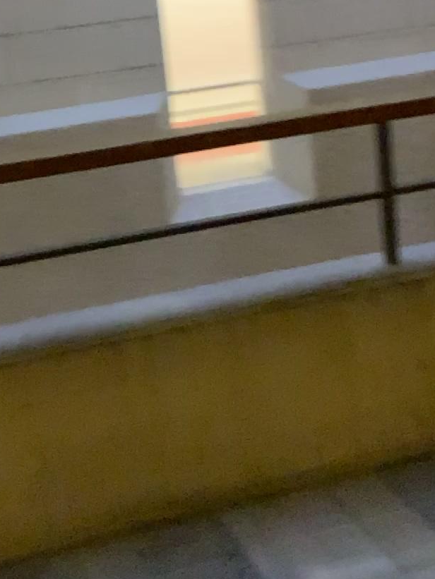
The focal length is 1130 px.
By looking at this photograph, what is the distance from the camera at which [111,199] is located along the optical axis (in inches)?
109

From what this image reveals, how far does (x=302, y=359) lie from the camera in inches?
115

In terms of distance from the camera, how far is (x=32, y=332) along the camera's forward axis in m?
2.66

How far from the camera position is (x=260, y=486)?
2941 millimetres

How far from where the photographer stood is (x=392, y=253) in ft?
10.0

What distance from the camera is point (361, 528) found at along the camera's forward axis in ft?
8.88

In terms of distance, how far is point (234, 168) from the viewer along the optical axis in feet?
9.40

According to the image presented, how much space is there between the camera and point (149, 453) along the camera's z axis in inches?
112

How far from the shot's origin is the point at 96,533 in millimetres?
2788

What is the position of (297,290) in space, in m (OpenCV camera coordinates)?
(0.20, 0.00, 2.89)
